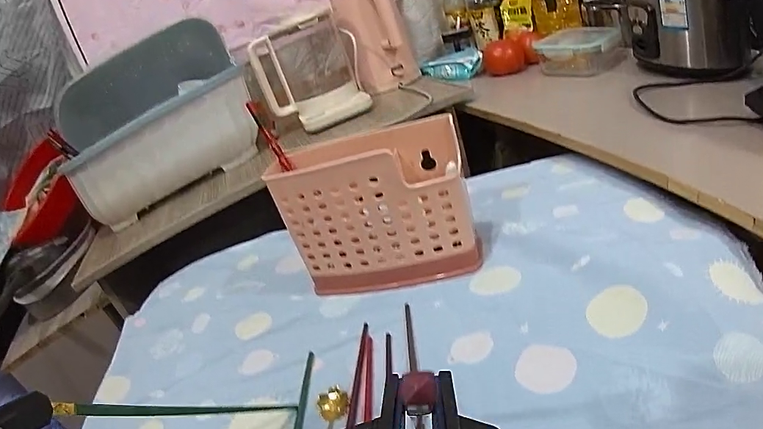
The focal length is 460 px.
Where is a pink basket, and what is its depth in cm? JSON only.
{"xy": [373, 209], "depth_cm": 41.6}
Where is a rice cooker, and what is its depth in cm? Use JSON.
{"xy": [687, 4], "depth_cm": 54.9}
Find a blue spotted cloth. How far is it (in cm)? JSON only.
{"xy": [622, 339], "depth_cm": 32.5}
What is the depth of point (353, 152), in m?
0.445
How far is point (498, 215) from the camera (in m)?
0.521
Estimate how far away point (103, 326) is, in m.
0.737
